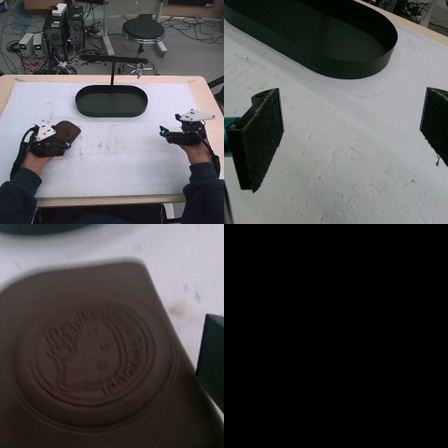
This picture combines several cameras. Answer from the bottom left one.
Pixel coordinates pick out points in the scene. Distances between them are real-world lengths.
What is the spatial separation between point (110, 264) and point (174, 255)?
0.207ft

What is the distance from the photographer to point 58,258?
0.195 m

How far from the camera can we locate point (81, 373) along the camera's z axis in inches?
4.24

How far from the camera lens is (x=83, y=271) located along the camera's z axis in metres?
0.144

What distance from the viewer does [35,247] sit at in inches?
8.02

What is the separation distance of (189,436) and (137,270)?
8.0 cm

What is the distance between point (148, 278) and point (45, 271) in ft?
0.168

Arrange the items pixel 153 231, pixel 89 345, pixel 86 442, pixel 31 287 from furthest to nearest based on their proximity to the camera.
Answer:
pixel 153 231, pixel 31 287, pixel 89 345, pixel 86 442

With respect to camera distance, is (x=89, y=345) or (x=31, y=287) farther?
(x=31, y=287)

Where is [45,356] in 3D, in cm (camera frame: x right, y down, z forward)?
(-2.7, 0.8, 11.2)

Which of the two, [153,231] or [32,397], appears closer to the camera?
[32,397]

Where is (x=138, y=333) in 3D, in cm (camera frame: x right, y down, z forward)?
(1.0, -0.1, 11.9)

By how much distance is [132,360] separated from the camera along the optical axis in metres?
0.111

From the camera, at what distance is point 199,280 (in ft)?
0.581

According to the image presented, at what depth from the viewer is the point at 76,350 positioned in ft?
0.373

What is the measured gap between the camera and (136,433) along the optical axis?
9.6cm

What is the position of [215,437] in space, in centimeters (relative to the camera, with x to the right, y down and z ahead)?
(3.0, 3.0, 9.2)

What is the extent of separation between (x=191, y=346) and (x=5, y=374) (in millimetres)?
89

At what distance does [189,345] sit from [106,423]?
0.070m

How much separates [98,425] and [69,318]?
1.90 inches

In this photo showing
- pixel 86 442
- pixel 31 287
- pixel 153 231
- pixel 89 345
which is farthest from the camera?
pixel 153 231

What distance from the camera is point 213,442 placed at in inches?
3.66
